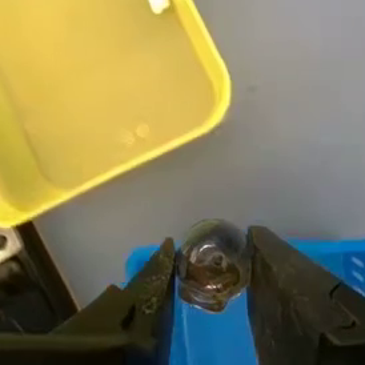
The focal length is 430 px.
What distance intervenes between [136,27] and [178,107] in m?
0.05

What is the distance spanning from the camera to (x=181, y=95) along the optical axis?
0.763ft

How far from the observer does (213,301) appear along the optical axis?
0.309ft

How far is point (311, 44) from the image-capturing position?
222 mm

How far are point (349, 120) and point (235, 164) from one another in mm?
61

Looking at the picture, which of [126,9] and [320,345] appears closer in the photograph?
[320,345]

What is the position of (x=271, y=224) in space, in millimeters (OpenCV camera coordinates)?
(47, 22, 233)

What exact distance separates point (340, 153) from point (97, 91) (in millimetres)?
134

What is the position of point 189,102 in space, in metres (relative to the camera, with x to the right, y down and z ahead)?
(0.004, -0.043, 0.232)

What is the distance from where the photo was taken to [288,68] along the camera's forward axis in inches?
8.87

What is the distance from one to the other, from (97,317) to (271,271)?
1.38 inches

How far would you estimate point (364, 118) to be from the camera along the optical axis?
221 mm

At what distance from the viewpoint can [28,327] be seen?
8.47 inches

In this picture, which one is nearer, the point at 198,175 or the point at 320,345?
the point at 320,345

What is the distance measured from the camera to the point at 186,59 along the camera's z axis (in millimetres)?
231

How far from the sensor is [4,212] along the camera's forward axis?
0.637 feet

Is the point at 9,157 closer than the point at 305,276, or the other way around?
the point at 305,276
